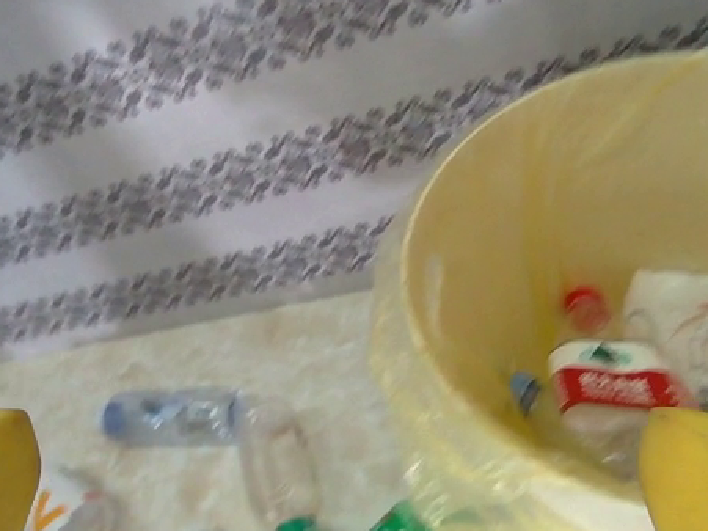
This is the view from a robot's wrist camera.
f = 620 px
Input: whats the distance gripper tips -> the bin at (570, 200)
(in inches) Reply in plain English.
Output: Something like 15.0 in.
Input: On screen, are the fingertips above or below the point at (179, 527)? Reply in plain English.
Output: In the photo, the fingertips are above the point at (179, 527).
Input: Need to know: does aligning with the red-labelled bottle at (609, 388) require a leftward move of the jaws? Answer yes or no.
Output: no
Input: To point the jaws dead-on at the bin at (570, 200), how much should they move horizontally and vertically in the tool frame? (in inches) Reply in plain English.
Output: To center the bin at (570, 200) on the tool axis, the gripper moves 6.6 in to the right and 4.4 in down.
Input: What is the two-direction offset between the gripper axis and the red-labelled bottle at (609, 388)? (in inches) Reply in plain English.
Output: Shift 6.8 in to the right and 7.8 in down.
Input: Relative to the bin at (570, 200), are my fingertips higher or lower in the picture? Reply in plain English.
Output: In the picture, the fingertips appear lower than the bin at (570, 200).
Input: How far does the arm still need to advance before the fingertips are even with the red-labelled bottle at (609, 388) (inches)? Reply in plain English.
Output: The red-labelled bottle at (609, 388): 9.0 in.
